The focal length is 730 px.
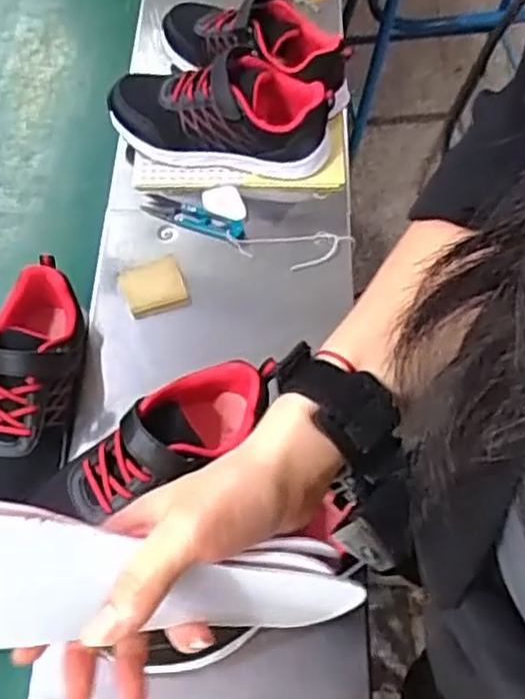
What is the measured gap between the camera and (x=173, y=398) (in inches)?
22.04

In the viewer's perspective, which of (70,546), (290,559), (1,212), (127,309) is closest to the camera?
(70,546)

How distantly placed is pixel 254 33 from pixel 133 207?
0.678 ft

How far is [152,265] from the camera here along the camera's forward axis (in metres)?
0.67

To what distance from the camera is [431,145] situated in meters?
1.67

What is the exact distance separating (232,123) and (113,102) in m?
0.14

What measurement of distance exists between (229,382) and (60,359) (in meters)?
0.14

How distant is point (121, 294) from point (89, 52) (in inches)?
15.33

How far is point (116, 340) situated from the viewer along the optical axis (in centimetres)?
64.7

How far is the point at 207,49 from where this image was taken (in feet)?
2.59

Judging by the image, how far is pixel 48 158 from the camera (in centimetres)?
77.3

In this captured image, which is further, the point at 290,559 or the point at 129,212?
the point at 129,212

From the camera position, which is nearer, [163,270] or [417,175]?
[163,270]

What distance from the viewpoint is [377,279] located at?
0.36 metres

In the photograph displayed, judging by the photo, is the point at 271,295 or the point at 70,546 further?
the point at 271,295

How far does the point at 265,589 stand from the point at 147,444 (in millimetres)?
191

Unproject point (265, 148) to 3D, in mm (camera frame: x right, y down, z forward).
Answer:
(0, -191, 698)

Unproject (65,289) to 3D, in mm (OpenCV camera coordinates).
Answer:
(-174, -53, 618)

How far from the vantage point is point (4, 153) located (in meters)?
0.78

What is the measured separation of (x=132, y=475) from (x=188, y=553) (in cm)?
23.2

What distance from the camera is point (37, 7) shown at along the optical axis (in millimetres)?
901

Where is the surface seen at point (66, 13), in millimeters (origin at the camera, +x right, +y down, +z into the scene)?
(-247, -420, 885)

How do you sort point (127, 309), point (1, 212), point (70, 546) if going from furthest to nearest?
point (1, 212)
point (127, 309)
point (70, 546)
